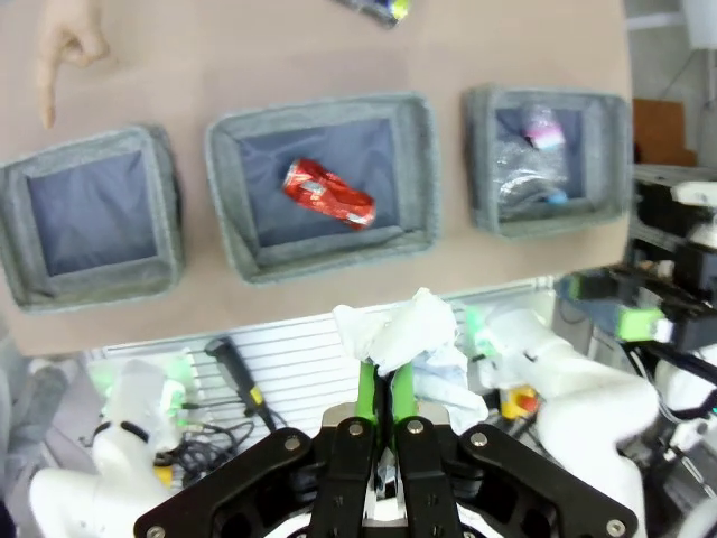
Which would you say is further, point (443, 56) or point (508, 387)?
point (508, 387)

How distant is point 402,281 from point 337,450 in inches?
21.76

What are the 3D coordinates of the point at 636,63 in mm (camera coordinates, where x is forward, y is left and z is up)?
(1477, -1372, 1046)

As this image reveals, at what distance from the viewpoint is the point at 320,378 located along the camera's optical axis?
0.837 m

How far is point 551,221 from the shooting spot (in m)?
0.614

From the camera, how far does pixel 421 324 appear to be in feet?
0.429

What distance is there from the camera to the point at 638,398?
0.539m

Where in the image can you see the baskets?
(158, 202)

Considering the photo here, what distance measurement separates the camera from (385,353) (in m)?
0.127

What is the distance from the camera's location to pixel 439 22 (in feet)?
1.684

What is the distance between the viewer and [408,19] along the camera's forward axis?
0.504 metres

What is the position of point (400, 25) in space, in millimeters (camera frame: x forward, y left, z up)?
(505, -58, 357)

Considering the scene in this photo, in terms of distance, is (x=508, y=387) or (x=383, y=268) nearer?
(x=383, y=268)

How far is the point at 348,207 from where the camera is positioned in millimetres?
529

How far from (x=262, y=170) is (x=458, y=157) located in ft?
0.957

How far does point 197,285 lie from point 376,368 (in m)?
0.513

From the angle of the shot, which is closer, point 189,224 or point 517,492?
point 517,492

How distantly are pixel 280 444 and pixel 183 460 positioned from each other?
3.045ft

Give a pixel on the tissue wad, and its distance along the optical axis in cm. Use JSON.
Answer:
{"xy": [409, 327], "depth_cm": 13.1}
